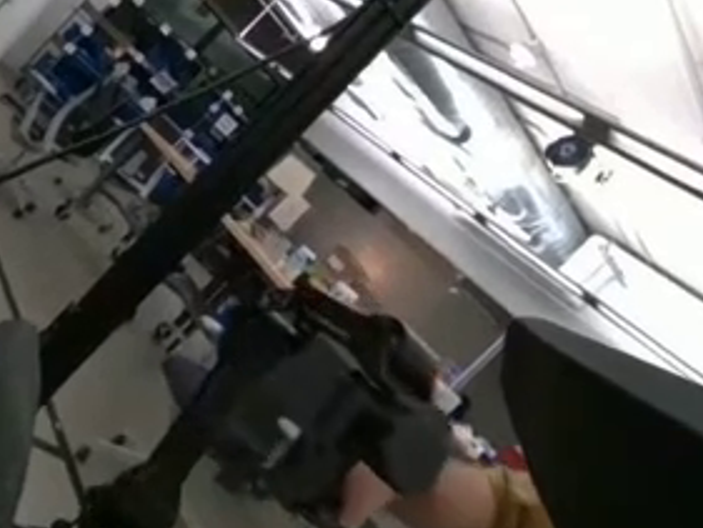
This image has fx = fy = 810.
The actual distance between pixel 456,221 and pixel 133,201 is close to 8.0 ft.
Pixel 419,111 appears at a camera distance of 19.1 ft.
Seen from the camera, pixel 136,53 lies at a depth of 17.6 ft.
